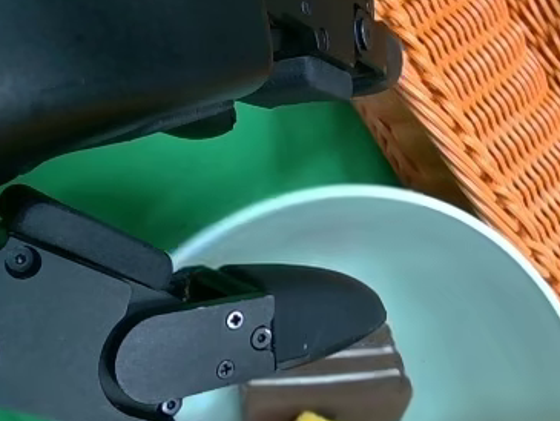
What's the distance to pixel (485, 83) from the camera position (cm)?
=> 33.7 centimetres
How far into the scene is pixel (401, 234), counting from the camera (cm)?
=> 22.4 centimetres
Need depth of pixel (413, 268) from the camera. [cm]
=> 24.4 centimetres
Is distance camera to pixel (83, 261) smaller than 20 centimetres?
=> yes
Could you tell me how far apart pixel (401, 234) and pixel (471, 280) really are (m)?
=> 0.037 metres
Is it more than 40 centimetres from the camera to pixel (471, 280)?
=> no
